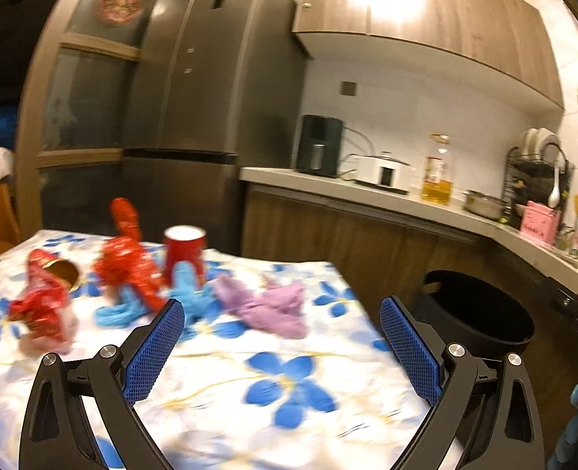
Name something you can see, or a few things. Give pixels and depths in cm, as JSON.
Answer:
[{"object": "purple crumpled rag", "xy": [269, 303], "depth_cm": 28.9}, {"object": "red paper cup", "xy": [183, 248], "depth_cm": 30.0}, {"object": "tall fridge", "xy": [197, 118], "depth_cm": 80.0}, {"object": "blue-flowered cloth", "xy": [245, 410], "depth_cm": 16.6}, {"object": "black trash bin", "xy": [481, 310], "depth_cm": 34.3}]

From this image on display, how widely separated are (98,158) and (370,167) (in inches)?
52.59

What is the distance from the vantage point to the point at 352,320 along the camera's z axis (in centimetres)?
35.0

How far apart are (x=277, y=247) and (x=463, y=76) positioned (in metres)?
1.350

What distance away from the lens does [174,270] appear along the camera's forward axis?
0.307m

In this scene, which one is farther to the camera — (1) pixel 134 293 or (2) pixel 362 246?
(2) pixel 362 246

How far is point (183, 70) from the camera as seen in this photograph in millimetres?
769

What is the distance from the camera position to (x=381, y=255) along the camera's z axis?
2.712ft

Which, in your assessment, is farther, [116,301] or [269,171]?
[269,171]

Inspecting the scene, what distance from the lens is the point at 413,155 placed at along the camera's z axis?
1.177 meters

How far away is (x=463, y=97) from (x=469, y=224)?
0.915m

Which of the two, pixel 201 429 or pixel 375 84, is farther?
pixel 375 84

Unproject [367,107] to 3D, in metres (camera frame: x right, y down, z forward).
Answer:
(0.451, -0.726, 1.202)

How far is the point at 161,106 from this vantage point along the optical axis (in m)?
0.847

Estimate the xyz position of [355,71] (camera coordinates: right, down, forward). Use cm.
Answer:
(39.9, -96.5, 116.6)

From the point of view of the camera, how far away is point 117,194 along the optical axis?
108.1 centimetres

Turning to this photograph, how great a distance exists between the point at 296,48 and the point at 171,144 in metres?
0.834

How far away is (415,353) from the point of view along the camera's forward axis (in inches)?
2.82
